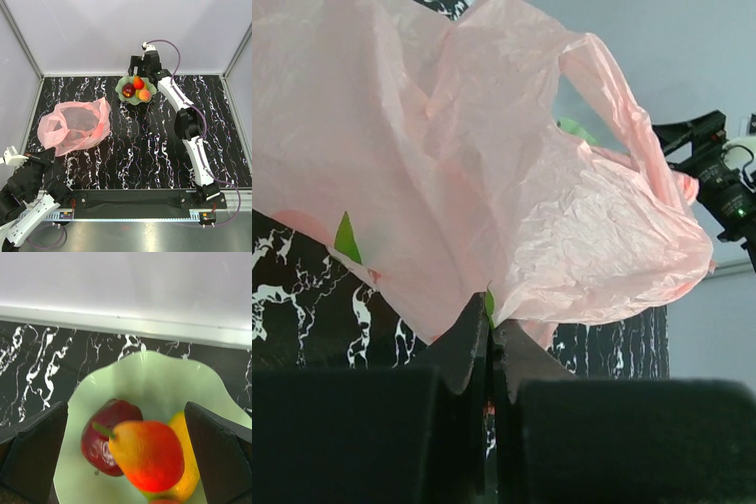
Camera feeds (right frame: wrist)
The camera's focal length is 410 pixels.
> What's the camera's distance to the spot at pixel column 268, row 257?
Roughly 31.9 centimeters.
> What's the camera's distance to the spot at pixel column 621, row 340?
Roughly 79.6 centimeters.
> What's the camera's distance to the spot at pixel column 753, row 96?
Roughly 70.7 centimeters.
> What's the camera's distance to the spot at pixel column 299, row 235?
Roughly 34.4 centimeters.
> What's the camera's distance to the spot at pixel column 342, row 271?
Roughly 36.8 centimeters.
